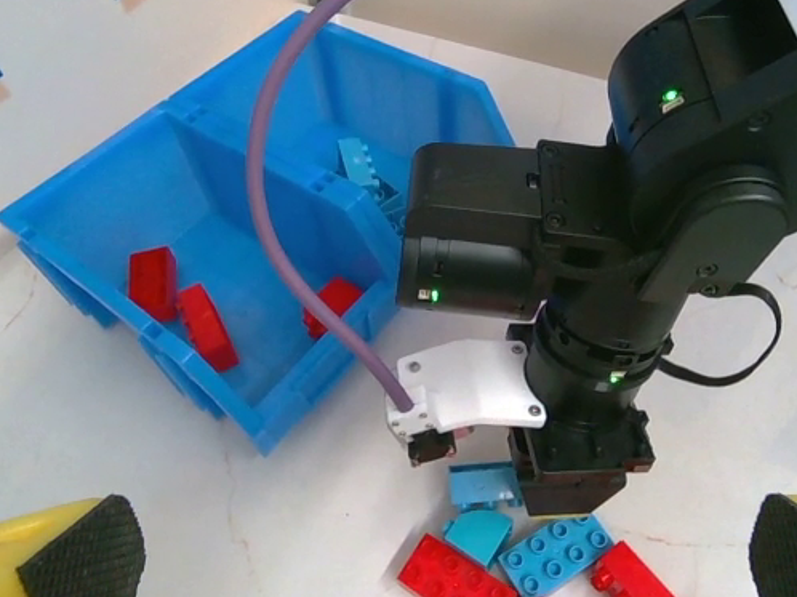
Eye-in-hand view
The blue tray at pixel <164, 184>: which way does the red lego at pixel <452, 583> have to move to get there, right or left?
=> Left
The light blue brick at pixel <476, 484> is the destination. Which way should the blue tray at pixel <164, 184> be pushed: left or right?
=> Right
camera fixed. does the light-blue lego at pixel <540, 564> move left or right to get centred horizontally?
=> Left
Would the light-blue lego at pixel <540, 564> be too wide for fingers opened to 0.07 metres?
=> No
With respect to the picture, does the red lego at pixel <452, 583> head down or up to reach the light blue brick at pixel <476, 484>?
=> Up
